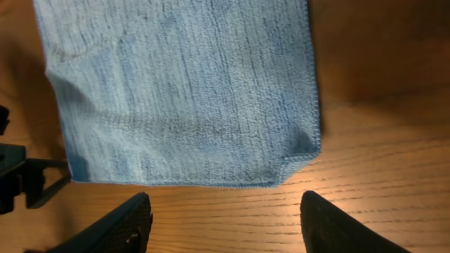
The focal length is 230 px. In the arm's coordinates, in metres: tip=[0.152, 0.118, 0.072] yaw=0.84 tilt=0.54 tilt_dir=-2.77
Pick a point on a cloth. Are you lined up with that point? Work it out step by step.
Cloth: pixel (180, 74)
Going straight down, the gripper lands at: (277, 154)
Gap right in the picture ≈ -0.088 m
Gap up in the picture ≈ 0.057 m
Picture right, in the arm's axes = (cos(yaw), sin(yaw)) = (cos(0.84), sin(0.84)) = (0.667, 0.745)
Picture up, in the arm's axes = (-sin(yaw), cos(yaw)) = (-0.745, 0.667)
Move = gap right × picture right + gap up × picture up = -0.088 × (0.667, 0.745) + 0.057 × (-0.745, 0.667) = (-0.101, -0.028) m
Target = tip + move = (0.152, 0.118) + (-0.101, -0.028) = (0.051, 0.090) m
Length of the move = √((-0.101)² + (-0.028)²) = 0.105 m
Lined up (within 0.02 m)? 0.105 ≥ 0.02, so no
